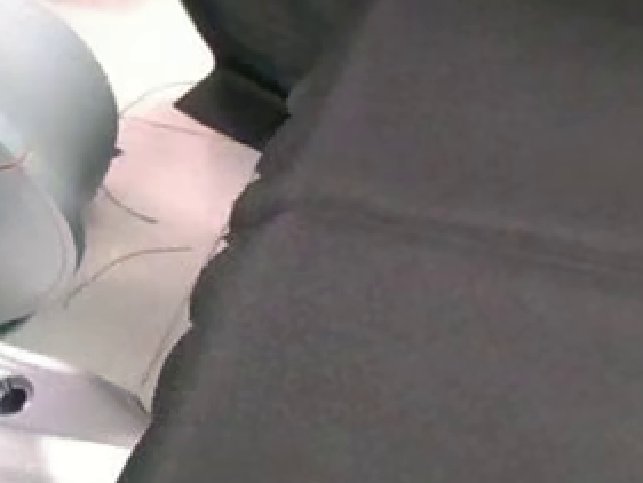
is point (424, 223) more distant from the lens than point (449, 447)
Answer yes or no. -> yes
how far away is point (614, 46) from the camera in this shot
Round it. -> about 36 cm
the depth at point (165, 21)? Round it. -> about 163 cm
